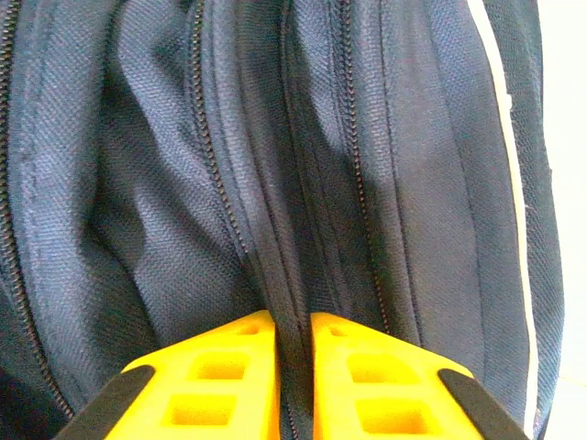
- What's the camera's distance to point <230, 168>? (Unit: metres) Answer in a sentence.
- The estimated depth of point <230, 168> from the camera is 0.079 metres.
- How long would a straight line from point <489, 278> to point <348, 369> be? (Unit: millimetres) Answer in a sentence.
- Point <348, 369> lies at a distance from point <489, 278> of about 62 millimetres.
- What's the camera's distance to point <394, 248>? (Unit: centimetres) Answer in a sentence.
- Looking through the camera, point <394, 248> is about 9.7 centimetres away.
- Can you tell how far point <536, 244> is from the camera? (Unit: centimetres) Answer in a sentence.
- In camera coordinates, point <536, 244> has a depth of 10.5 centimetres.
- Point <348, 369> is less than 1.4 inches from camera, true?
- No.
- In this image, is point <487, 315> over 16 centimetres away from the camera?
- No.
